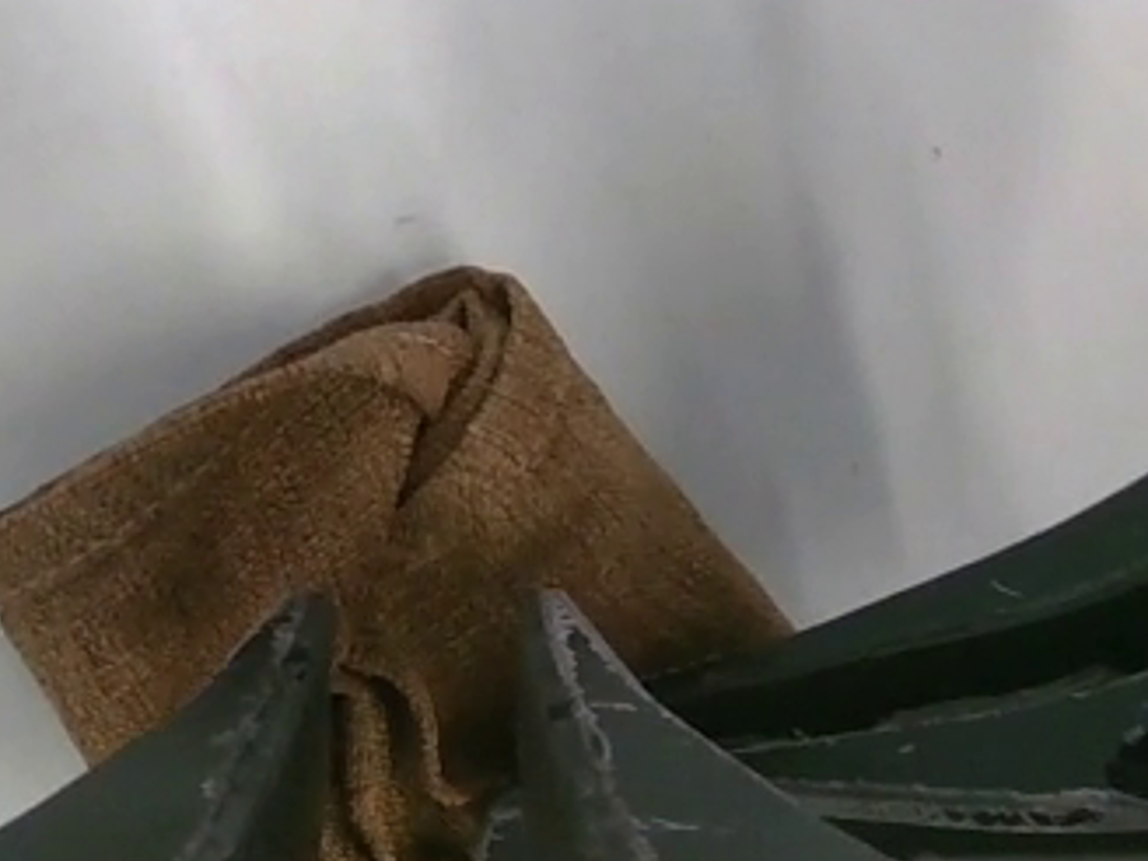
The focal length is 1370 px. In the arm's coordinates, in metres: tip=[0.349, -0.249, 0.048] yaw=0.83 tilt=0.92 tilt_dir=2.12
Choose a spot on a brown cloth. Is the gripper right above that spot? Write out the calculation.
Brown cloth: at (418, 467)
Spot straight below the gripper: (363, 605)
Offset right in the image ≈ 0.005 m
Offset up in the image ≈ 0.017 m
Image right, in the arm's axes = (cos(yaw), sin(yaw)) = (cos(0.83), sin(0.83)) = (0.675, 0.738)
Image up, in the arm's axes = (-sin(yaw), cos(yaw)) = (-0.738, 0.675)
Move = offset right · image right + offset up · image up = 0.005 · (0.675, 0.738) + 0.017 · (-0.738, 0.675) = (-0.009, 0.015) m
New position = tip + move = (0.349, -0.249) + (-0.009, 0.015) = (0.340, -0.234) m
Length of the move = √((-0.009)² + 0.015²) = 0.017 m
Lined up (within 0.02 m)? 0.017 < 0.02, so yes
